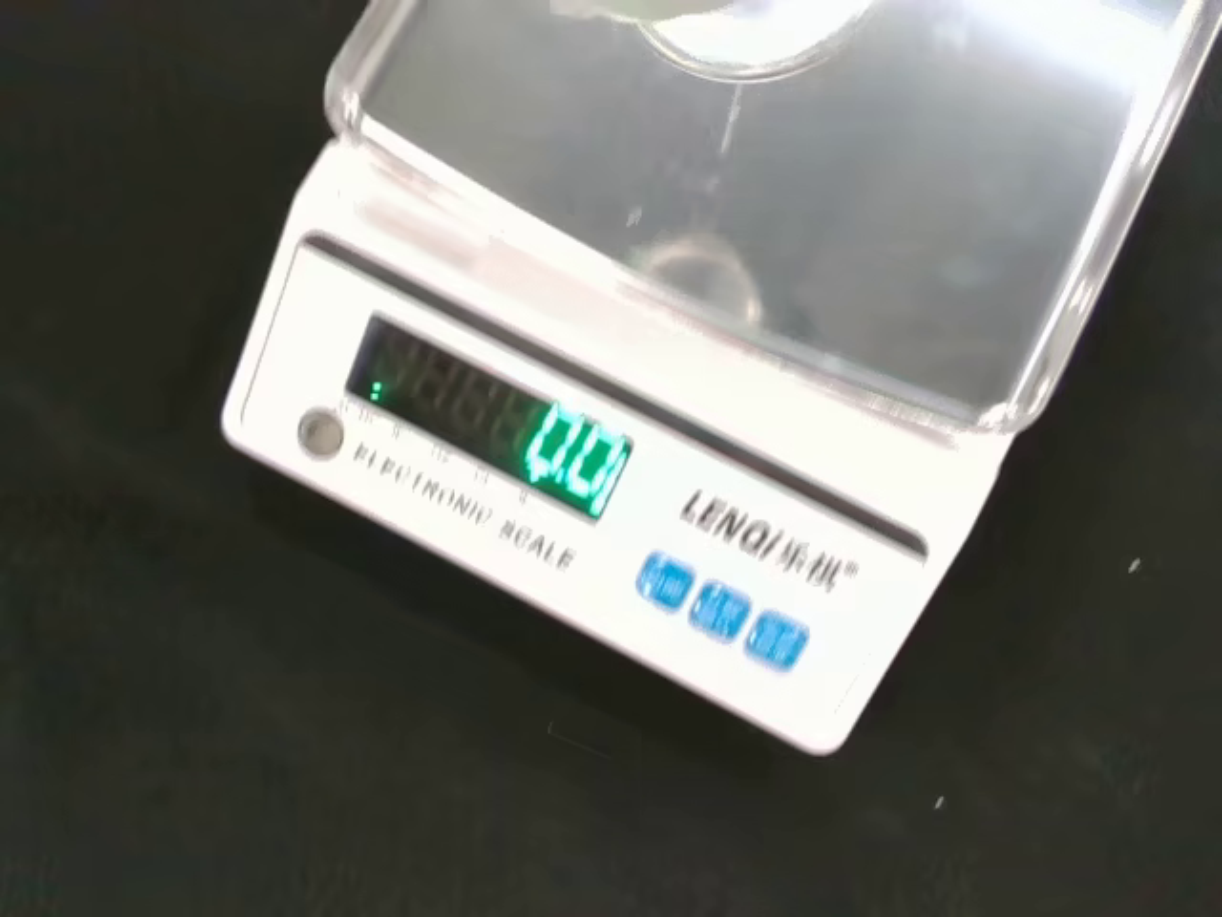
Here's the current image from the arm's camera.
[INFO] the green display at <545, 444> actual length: 76 mm
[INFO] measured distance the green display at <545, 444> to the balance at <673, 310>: 50 mm
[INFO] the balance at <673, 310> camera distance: 280 mm
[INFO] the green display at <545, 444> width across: 22 mm
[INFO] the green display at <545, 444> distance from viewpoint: 302 mm
